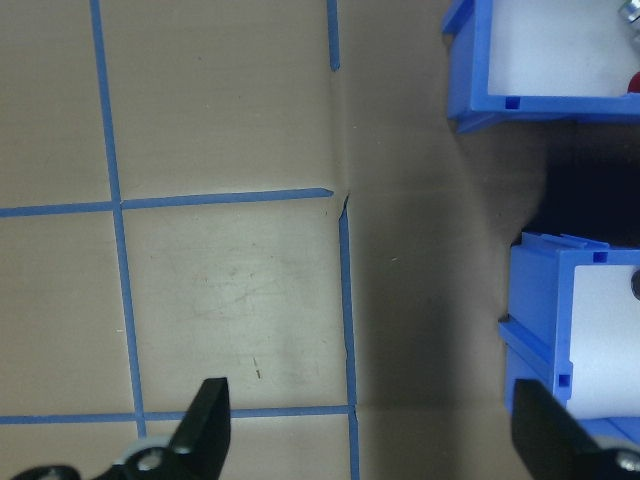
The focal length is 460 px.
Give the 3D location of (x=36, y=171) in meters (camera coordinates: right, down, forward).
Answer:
(-0.311, -0.075, 0.499)

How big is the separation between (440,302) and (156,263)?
30.9 centimetres

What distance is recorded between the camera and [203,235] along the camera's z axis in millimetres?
497

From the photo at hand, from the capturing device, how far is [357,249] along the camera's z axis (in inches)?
19.32

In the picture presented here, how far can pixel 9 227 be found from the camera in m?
0.51

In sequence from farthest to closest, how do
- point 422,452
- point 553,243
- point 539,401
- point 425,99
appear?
point 422,452 → point 425,99 → point 553,243 → point 539,401

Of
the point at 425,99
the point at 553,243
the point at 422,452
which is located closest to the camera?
the point at 553,243

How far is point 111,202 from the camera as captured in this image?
49.8 centimetres

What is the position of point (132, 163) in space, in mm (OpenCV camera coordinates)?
(-204, -82, 492)

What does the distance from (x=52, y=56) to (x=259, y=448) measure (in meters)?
0.48

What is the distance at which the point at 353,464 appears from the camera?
0.52 meters

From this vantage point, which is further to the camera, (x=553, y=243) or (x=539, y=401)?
(x=553, y=243)

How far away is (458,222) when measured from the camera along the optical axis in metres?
0.48

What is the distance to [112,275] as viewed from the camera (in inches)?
20.00

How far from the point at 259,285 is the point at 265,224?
67mm

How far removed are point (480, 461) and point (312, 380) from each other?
0.21m

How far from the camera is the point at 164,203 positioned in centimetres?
49.6

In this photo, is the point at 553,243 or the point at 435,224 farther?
the point at 435,224

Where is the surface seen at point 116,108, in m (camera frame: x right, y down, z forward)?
(-0.218, -0.139, 0.486)

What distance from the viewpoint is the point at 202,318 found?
20.03 inches

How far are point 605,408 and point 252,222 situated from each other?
415mm

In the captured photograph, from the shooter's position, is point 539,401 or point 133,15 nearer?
point 539,401

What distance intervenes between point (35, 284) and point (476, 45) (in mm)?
504
